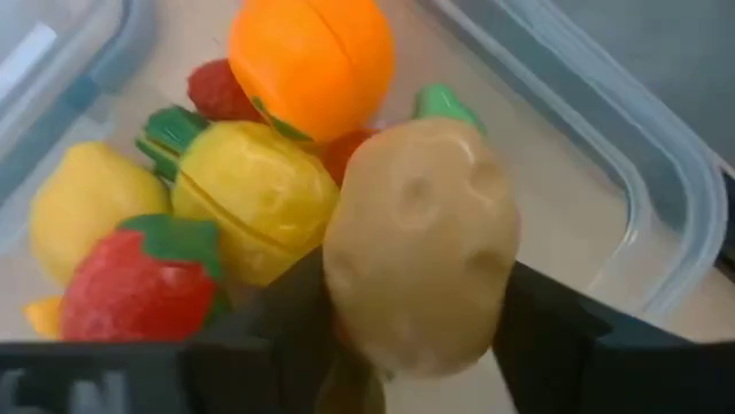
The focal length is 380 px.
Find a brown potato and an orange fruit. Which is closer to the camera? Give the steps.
Brown potato: pixel (419, 235), depth ≈ 7.6 cm
Orange fruit: pixel (311, 58), depth ≈ 10.9 cm
Depths: 7.6 < 10.9
Closer: brown potato
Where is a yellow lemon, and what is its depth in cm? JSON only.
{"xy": [86, 207], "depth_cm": 11.4}
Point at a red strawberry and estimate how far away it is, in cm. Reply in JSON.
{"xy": [139, 292], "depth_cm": 8.6}
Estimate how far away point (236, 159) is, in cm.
11.1
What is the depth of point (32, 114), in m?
0.149
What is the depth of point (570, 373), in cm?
6.2
